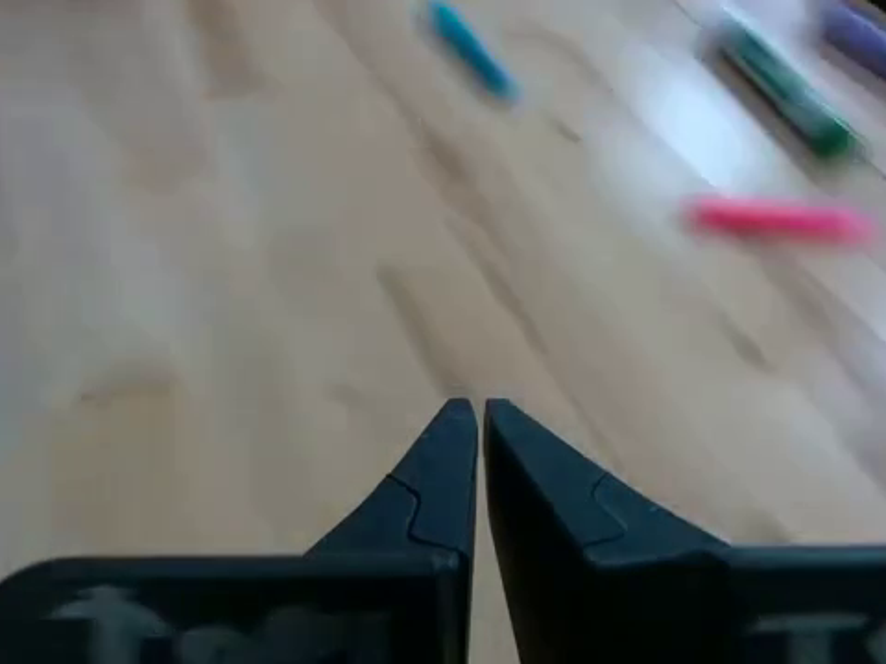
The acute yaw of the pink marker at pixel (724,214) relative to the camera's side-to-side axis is 3°.
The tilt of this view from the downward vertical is 32°.
